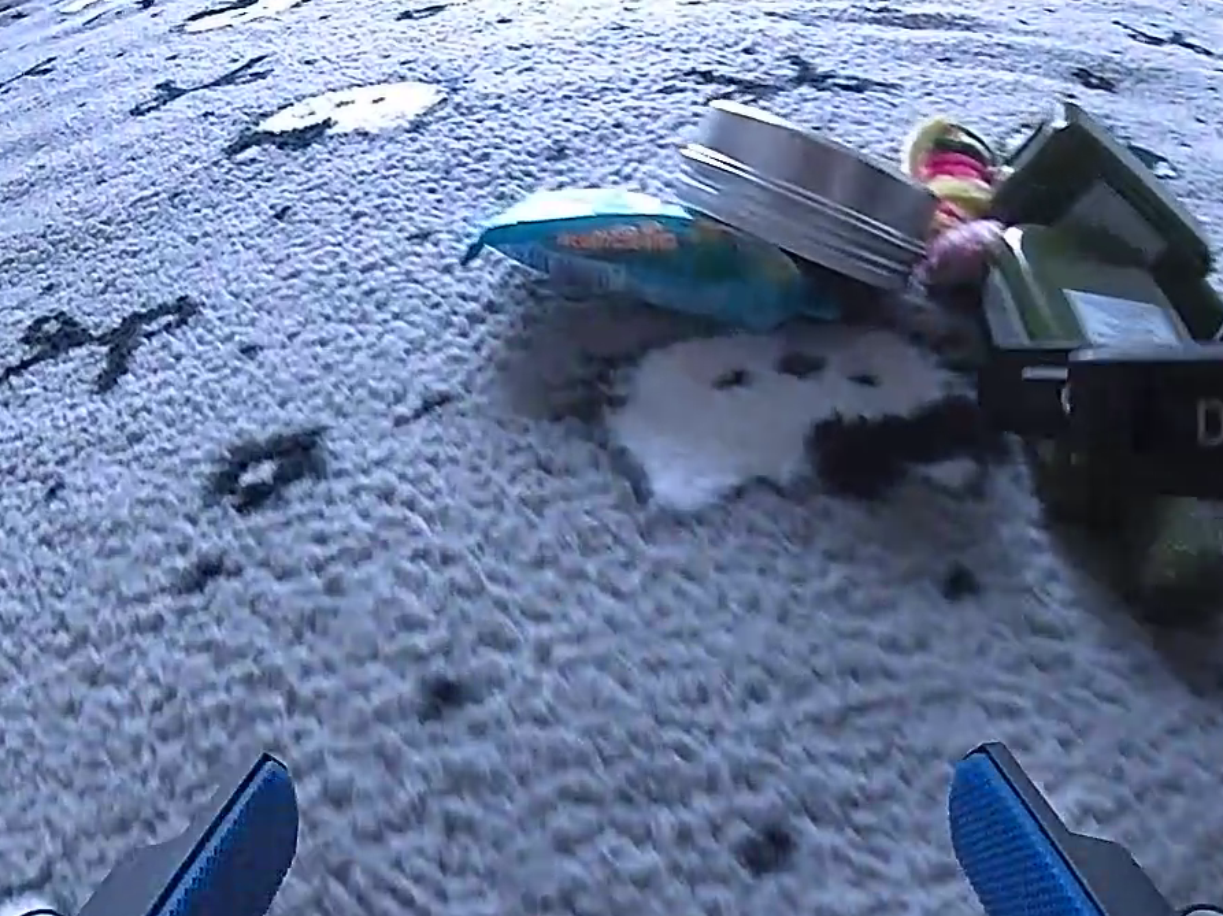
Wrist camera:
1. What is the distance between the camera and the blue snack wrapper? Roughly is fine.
Approx. 8 in.
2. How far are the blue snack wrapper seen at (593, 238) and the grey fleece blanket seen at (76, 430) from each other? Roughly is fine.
Approx. 6 in.
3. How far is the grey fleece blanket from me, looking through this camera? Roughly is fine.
Approx. 8 in.
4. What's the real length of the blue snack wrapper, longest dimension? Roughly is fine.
Approx. 3 in.
